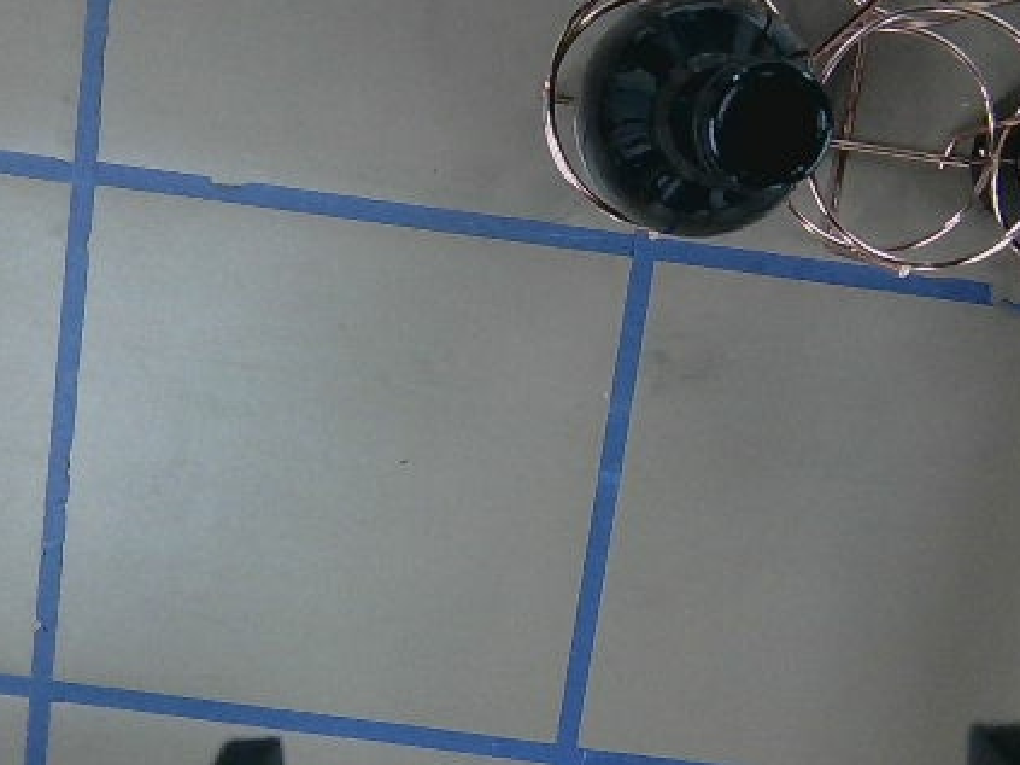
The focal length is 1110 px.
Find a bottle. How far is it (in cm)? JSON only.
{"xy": [705, 112], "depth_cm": 23.3}
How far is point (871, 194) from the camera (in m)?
0.48
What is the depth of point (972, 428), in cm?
49.9
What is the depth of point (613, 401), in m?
0.50
